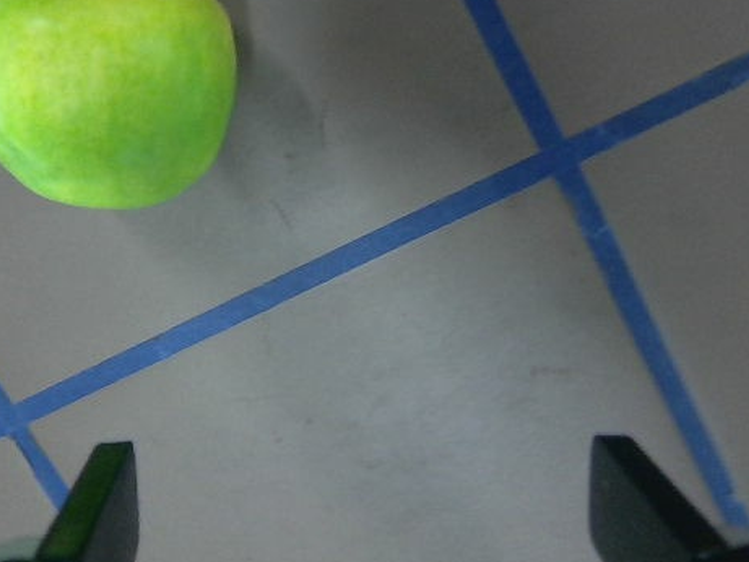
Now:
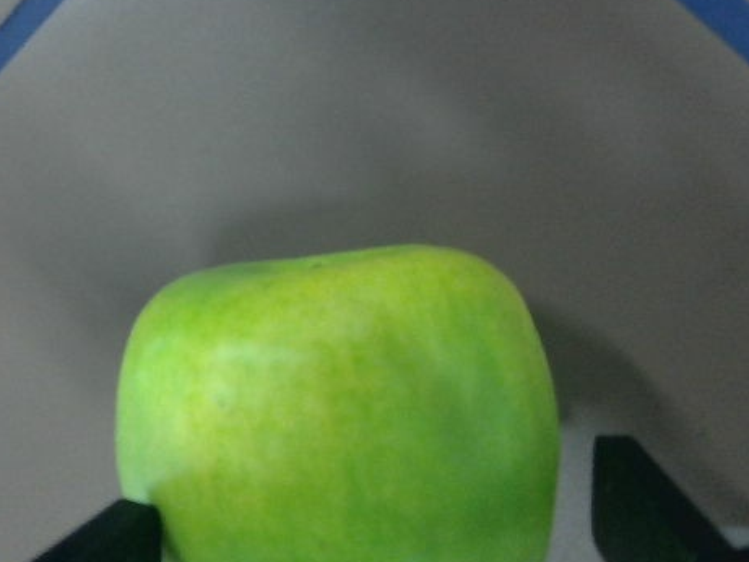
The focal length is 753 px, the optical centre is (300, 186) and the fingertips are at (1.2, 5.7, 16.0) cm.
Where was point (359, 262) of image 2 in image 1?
out of view
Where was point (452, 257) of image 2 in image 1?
out of view
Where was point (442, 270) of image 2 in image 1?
[180, 4]
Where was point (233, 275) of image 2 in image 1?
out of view
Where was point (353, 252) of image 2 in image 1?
out of view
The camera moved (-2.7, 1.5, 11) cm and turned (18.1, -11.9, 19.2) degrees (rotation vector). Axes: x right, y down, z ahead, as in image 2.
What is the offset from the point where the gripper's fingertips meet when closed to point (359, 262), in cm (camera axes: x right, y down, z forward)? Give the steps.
Same point in image 1: out of view, so can't triangulate
Depth ≈ 14.9 cm
Right of the camera = (x - centre x) * depth / focal length = (359 - 300) * 14.9 / 753 = 1.2 cm
Down from the camera = (y - centre y) * depth / focal length = (262 - 186) * 14.9 / 753 = 1.5 cm
Offset = (right, down, depth) - fingertips = (1.2, 1.5, 14.9) - (1.2, 5.7, 16.0) = (0.0, -4.2, -1.1) cm
Would closing now pinch that exact spot? no
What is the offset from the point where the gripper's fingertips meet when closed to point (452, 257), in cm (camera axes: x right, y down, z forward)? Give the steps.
Same point in image 1: out of view, so can't triangulate
Depth ≈ 15.2 cm
Right of the camera = (x - centre x) * depth / focal length = (452 - 300) * 15.2 / 753 = 3.1 cm
Down from the camera = (y - centre y) * depth / focal length = (257 - 186) * 15.2 / 753 = 1.4 cm
Offset = (right, down, depth) - fingertips = (3.1, 1.4, 15.2) - (1.2, 5.7, 16.0) = (1.9, -4.3, -0.8) cm
Would closing now pinch that exact spot? no
